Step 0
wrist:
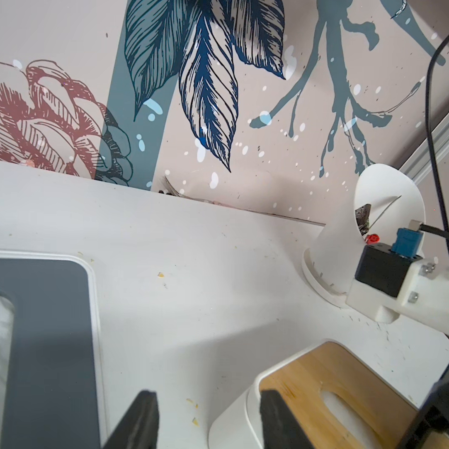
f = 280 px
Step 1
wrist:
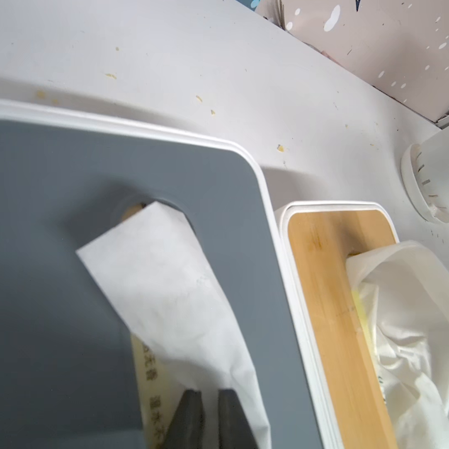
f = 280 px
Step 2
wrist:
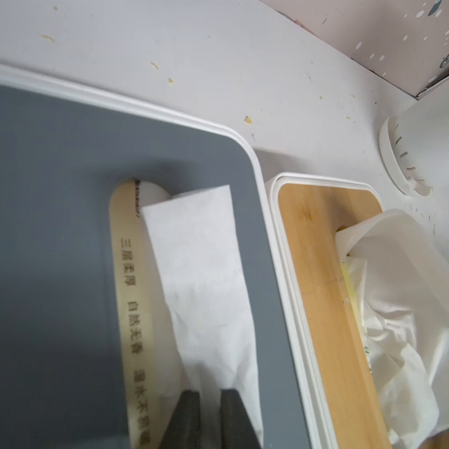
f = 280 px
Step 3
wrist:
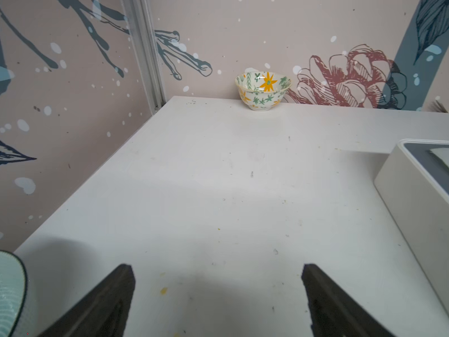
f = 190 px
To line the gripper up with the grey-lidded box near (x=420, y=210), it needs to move 19 cm to the right.
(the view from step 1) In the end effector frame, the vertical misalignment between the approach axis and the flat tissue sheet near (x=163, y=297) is 3 cm up.
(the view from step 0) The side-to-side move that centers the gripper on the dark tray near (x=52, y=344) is 12 cm to the left.
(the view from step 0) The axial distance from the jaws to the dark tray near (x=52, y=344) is 10 cm.
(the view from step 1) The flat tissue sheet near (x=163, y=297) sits 10 cm from the camera.
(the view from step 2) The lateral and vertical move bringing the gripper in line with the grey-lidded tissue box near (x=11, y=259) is 6 cm to the left and 4 cm up.
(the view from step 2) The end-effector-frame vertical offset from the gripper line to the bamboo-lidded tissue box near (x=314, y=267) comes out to 1 cm up.
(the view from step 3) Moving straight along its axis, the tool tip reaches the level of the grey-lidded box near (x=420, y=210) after 8 cm.
